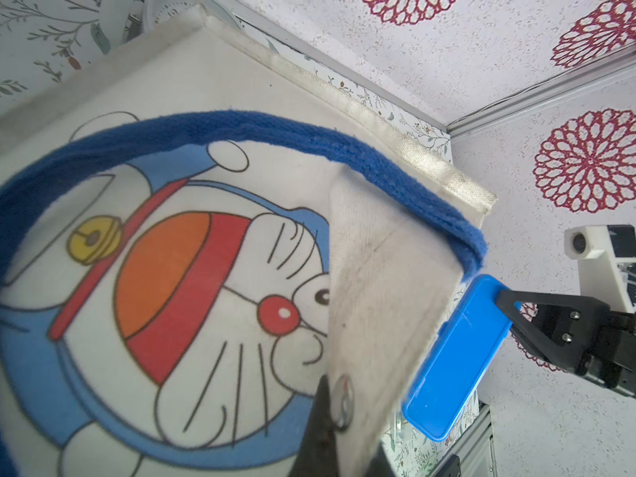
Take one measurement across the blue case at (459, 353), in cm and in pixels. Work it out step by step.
Physical size ≈ 15.7 cm
Edges: (416, 428), (502, 283)
Size in pixels = √((502 − 416)² + (428 − 283)²) = 169 px
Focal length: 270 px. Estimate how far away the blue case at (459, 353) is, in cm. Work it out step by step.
Depth = focal length × physical size ÷ size in pixels = 270 × 15.7 ÷ 169 = 25.1 cm
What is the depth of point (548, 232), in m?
0.644
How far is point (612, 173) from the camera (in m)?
0.565
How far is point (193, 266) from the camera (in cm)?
11.1
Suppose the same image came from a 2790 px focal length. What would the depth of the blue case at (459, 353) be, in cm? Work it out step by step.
Depth = focal length × physical size ÷ size in pixels = 2790 × 15.7 ÷ 169 = 259.2 cm
